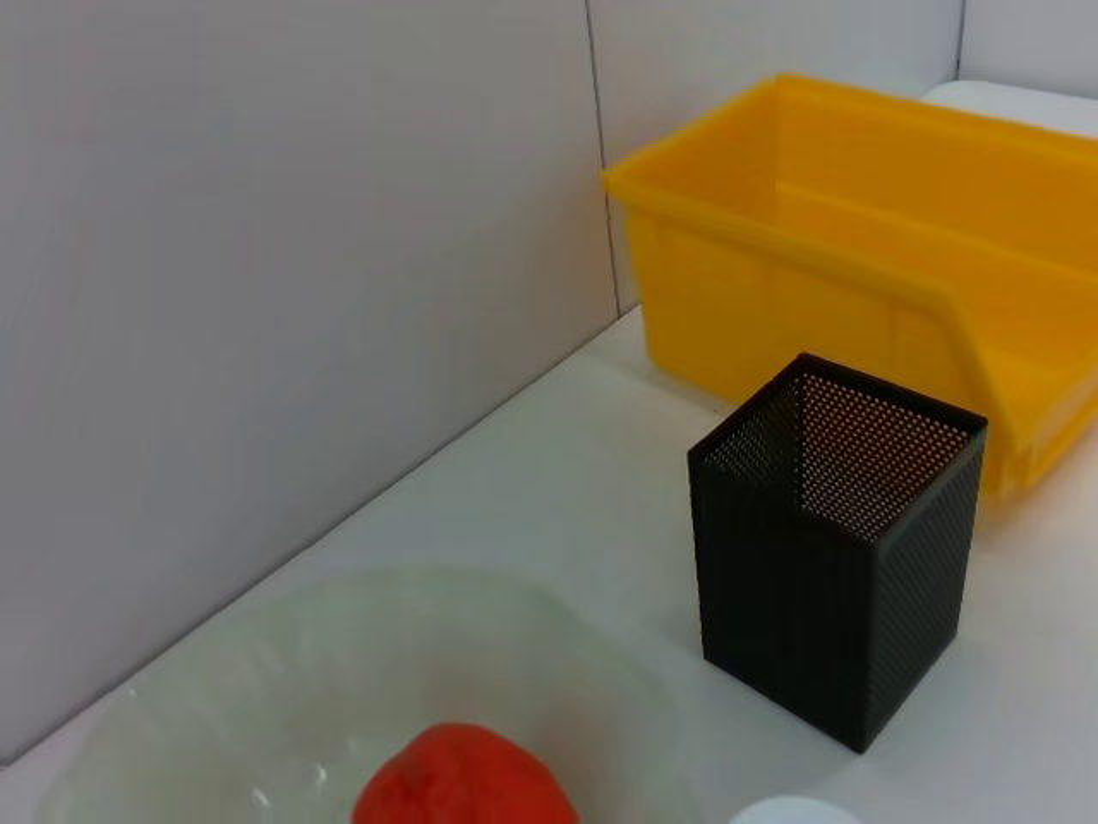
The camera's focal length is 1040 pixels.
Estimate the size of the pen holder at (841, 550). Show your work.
Physical size ≈ 12.7 cm
Edges: (766, 696), (880, 380)
Size in pixels = √((880 - 766)² + (696 - 380)²) = 336 px
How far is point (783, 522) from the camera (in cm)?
33.8
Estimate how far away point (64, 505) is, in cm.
40.3
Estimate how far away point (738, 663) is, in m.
0.403
